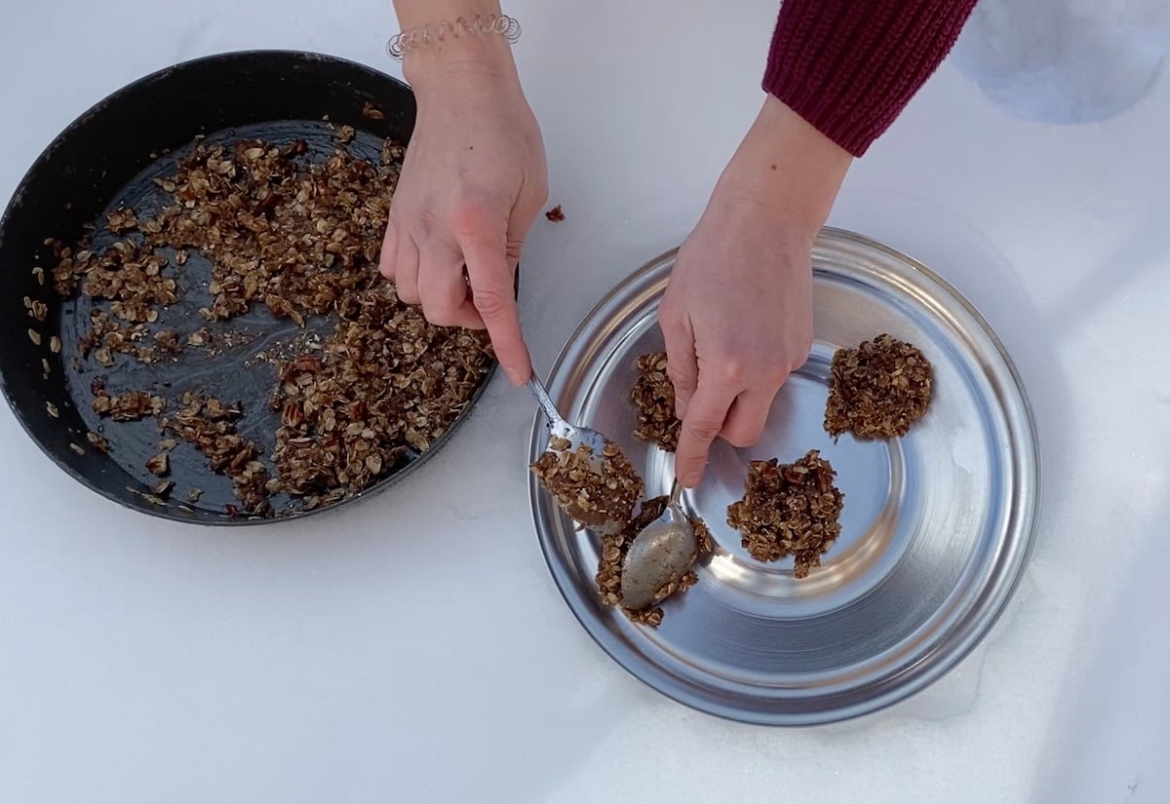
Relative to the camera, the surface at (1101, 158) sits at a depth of 81.5 cm.
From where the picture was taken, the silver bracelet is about 72.0 cm away.
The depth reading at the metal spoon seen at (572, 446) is 73.6 cm.
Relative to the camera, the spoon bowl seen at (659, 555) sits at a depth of 73.6 cm.
